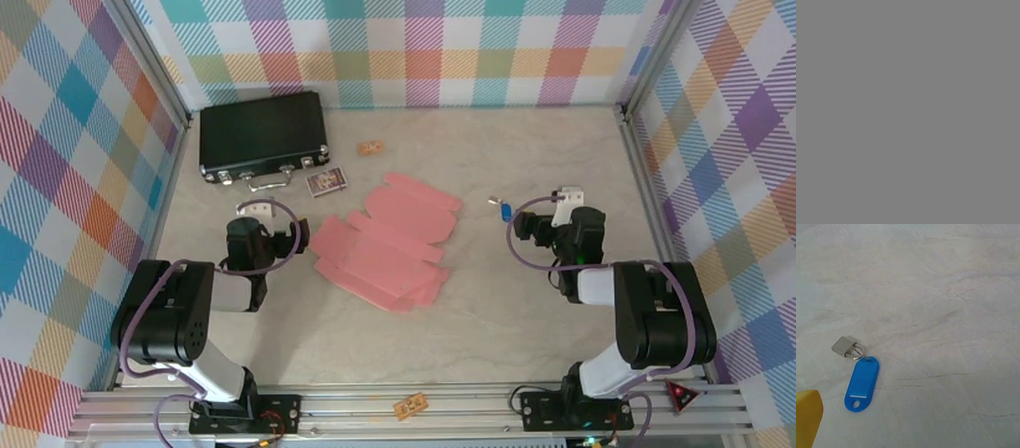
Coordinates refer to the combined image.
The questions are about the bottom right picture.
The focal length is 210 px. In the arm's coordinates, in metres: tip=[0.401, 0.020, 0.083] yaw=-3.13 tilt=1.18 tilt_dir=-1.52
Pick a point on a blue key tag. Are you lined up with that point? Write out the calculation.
Blue key tag: at (862, 383)
Going straight down, the gripper lands at: (935, 437)
Error right in the image ≈ -0.059 m
Error up in the image ≈ 0.041 m
Image right, in the arm's axes = (cos(yaw), sin(yaw)) = (cos(-3.13), sin(-3.13)) = (-1.000, -0.012)
Image up, in the arm's axes = (-sin(yaw), cos(yaw)) = (0.012, -1.000)
Move = error right × image right + error up × image up = -0.059 × (-1.000, -0.012) + 0.041 × (0.012, -1.000) = (0.059, -0.040) m
New position = tip + move = (0.401, 0.020) + (0.059, -0.040) = (0.460, -0.020) m
Length of the move = √(0.059² + (-0.040)²) = 0.071 m
Lined up (within 0.02 m)? 0.071 ≥ 0.02, so no
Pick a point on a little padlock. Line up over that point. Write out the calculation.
Little padlock: at (845, 347)
Going straight down, the gripper lands at: (935, 437)
Error right in the image ≈ -0.081 m
Error up in the image ≈ 0.078 m
Image right, in the arm's axes = (cos(yaw), sin(yaw)) = (cos(-3.13), sin(-3.13)) = (-1.000, -0.012)
Image up, in the arm's axes = (-sin(yaw), cos(yaw)) = (0.012, -1.000)
Move = error right × image right + error up × image up = -0.081 × (-1.000, -0.012) + 0.078 × (0.012, -1.000) = (0.082, -0.077) m
New position = tip + move = (0.401, 0.020) + (0.082, -0.077) = (0.483, -0.057) m
Length of the move = √(0.082² + (-0.077)²) = 0.112 m
Lined up already (within 0.02 m)? 0.112 ≥ 0.02, so no
